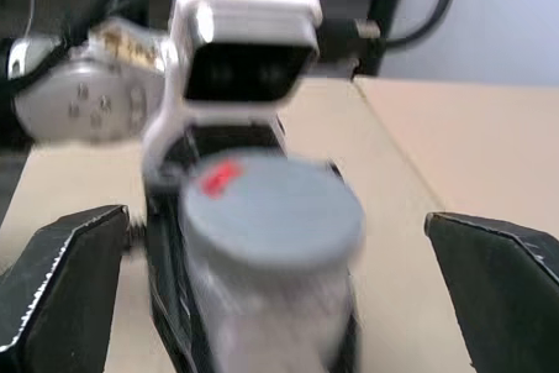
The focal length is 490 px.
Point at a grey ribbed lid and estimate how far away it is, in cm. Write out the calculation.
Position in the image: (268, 213)
Endpoints: (181, 205), (362, 221)
Size in pixels = √((362 − 181)² + (221 − 205)²) = 182 px
Physical size ≈ 4.3 cm
Distance from the camera = focal length × physical size ÷ size in pixels = 490 × 4.3 ÷ 182 = 11.6 cm
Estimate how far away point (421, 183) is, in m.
0.49
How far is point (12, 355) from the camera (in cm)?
5.7
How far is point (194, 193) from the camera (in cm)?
12.2
